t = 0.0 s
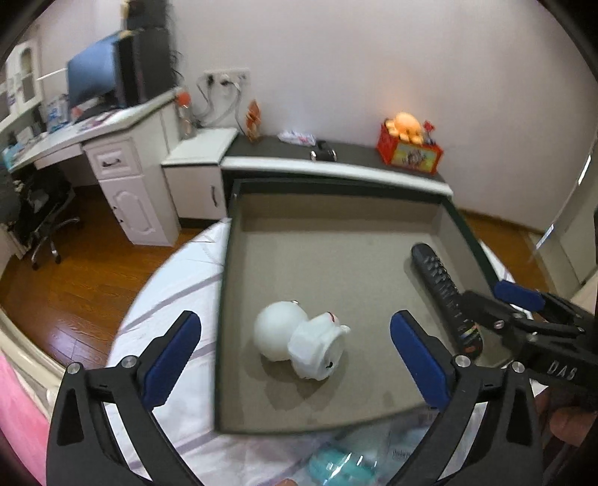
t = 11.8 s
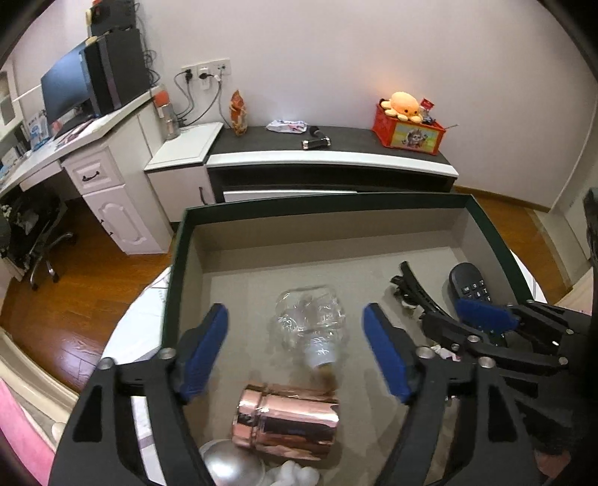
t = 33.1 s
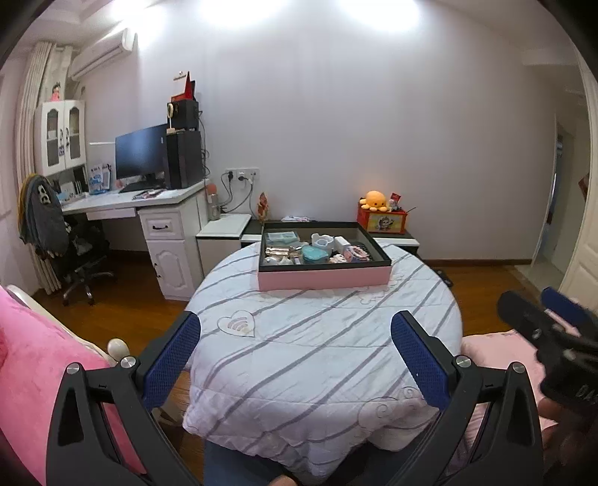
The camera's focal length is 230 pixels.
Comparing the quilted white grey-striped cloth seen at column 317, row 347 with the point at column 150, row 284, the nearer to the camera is the quilted white grey-striped cloth seen at column 317, row 347.
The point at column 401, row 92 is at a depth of one hundred twenty-five centimetres.
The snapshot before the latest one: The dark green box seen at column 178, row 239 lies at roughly fifteen centimetres from the camera.
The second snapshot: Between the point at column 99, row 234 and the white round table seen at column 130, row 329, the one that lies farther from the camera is the point at column 99, row 234.
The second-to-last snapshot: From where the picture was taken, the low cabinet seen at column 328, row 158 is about eighty-six centimetres away.
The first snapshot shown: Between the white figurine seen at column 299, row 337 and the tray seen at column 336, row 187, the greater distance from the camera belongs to the tray.
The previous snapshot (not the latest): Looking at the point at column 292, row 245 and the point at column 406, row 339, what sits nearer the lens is the point at column 406, row 339.
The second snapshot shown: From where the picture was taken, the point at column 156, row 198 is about ninety-four centimetres away.
